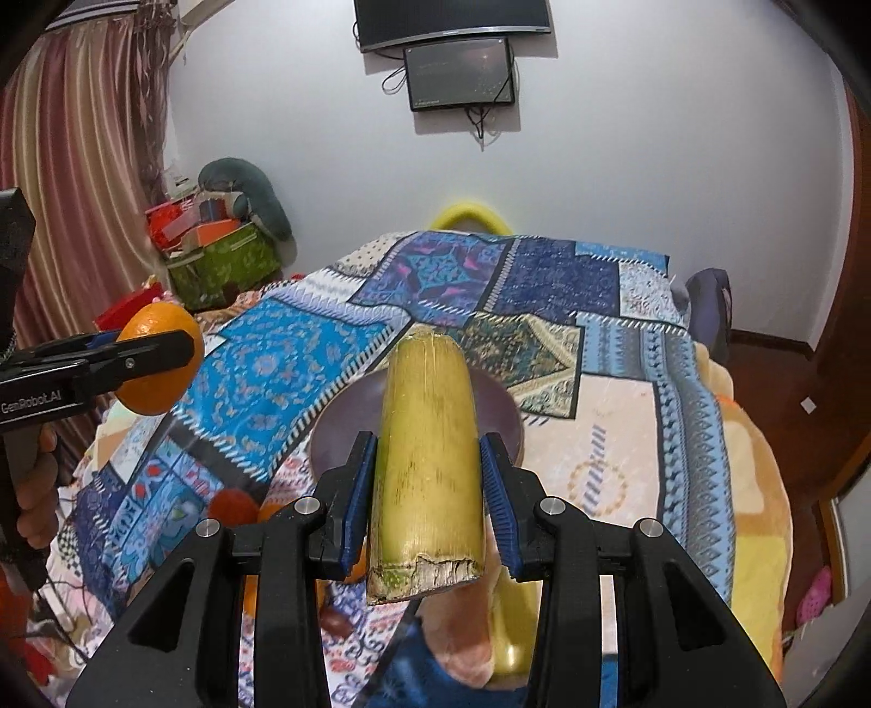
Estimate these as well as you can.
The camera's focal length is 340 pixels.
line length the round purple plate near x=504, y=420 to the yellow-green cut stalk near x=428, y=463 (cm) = 21.2
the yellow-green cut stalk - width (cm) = 3.2
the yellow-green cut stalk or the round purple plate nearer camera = yellow-green cut stalk
